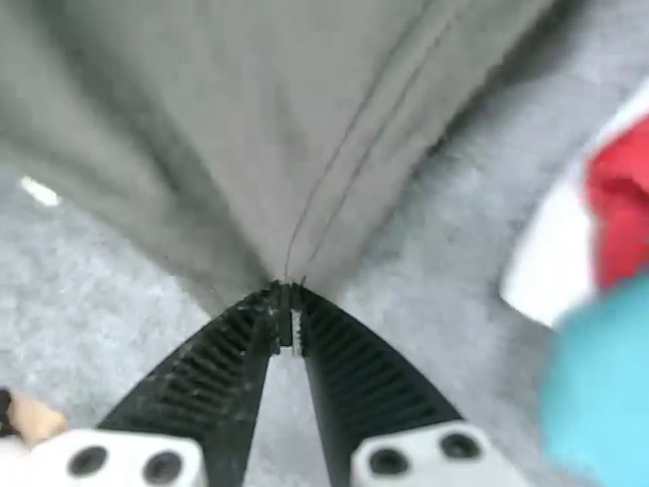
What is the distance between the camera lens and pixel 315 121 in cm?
14.3

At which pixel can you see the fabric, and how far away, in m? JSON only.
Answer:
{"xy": [202, 121], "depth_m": 0.143}

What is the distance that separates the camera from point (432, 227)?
0.525ft

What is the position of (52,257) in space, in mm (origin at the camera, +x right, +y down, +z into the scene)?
(-98, 7, 171)

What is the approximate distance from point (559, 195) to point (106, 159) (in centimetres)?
14.1

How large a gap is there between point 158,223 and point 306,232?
50mm

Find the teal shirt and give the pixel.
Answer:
(597, 387)

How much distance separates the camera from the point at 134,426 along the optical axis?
8.2 centimetres

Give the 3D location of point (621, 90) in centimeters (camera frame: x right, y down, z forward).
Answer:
(8.9, -4.3, 13.5)

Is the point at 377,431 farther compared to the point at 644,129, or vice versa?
the point at 644,129

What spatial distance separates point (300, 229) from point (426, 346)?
2.87 inches

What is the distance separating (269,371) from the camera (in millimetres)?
191

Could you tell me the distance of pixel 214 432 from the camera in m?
0.083

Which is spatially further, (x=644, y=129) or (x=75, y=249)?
(x=75, y=249)

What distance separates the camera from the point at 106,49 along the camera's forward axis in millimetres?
136

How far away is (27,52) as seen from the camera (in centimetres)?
13.3

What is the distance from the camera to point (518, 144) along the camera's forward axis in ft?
0.477

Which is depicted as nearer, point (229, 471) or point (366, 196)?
point (229, 471)

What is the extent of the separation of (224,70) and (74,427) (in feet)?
0.573
